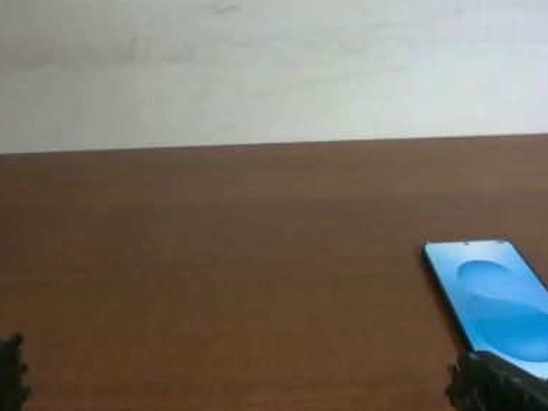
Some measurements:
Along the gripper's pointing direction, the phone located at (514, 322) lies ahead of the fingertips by 181 millimetres.
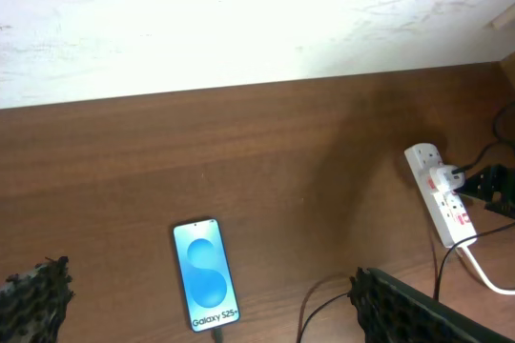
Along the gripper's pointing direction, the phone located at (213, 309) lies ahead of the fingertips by 252 millimetres.
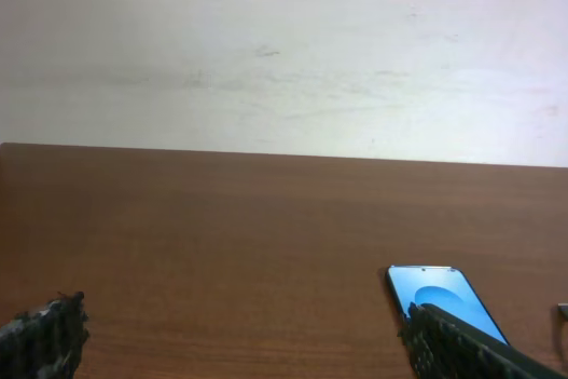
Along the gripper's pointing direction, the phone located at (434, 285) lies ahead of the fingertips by 193 millimetres.
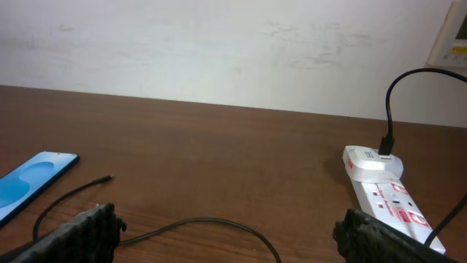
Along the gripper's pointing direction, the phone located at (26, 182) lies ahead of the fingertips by 208 millimetres.
